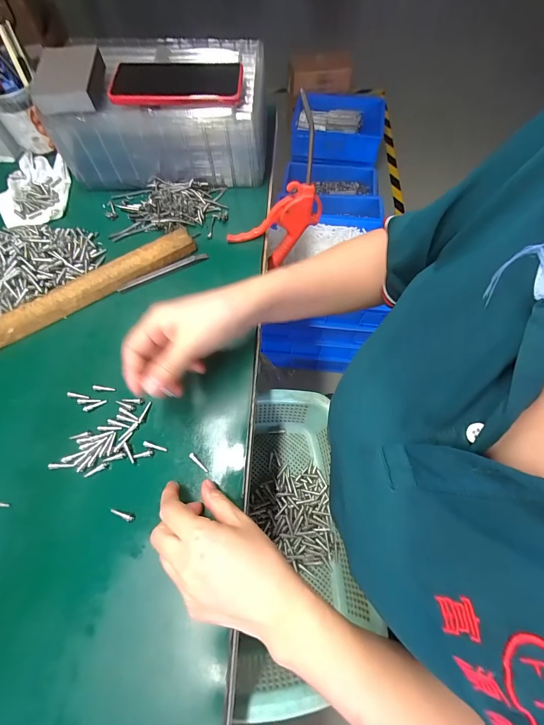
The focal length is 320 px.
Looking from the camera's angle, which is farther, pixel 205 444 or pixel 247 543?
pixel 205 444

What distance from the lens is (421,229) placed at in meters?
0.293

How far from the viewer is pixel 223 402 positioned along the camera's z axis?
1.155 feet

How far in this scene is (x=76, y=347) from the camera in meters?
0.378

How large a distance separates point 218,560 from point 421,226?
32.7cm

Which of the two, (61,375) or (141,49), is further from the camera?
(141,49)

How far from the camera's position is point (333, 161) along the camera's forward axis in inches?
56.03

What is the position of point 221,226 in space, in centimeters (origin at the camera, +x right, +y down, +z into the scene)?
(-7.2, -19.4, 46.4)

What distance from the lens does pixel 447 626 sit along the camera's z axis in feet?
0.530

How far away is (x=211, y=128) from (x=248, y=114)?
0.162 feet

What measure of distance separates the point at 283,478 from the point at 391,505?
26.1 cm

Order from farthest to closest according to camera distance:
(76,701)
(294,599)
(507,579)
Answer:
1. (76,701)
2. (294,599)
3. (507,579)

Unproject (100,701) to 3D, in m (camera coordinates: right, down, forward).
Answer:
(-0.133, 0.263, 0.252)

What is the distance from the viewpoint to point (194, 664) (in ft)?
0.844

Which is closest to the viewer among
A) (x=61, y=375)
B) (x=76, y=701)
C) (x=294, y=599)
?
(x=294, y=599)

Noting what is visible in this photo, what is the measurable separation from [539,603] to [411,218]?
12.20 inches

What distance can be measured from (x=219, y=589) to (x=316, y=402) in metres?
0.242

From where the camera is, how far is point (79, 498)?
315 millimetres

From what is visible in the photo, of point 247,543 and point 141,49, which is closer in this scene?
point 247,543

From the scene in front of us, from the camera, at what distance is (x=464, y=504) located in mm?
167

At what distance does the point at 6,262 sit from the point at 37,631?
0.385m

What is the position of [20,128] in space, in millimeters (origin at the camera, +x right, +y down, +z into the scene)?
(-367, -341, 473)

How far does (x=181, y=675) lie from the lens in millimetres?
255
